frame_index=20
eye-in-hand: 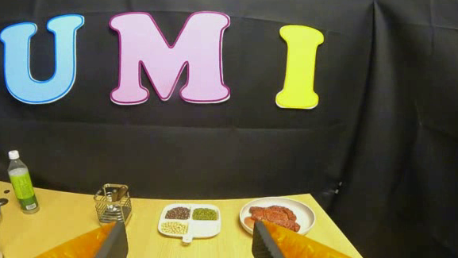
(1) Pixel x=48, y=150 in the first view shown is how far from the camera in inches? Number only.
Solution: 28.5
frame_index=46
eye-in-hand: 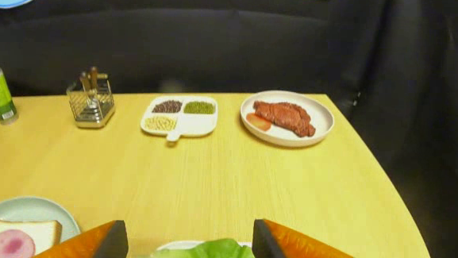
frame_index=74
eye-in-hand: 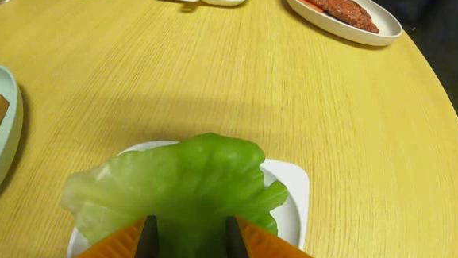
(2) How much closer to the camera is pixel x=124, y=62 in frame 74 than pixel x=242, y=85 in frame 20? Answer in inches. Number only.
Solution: 20.5
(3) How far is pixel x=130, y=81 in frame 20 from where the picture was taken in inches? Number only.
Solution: 28.1
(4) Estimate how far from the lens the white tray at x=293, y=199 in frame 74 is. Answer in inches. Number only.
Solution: 6.5
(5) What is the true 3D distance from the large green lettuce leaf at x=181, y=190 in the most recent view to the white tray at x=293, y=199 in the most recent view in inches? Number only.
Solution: 2.9
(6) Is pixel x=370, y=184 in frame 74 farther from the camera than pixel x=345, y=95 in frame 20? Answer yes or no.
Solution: no
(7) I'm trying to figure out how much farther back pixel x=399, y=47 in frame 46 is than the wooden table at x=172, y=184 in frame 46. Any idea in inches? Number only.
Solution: 9.4
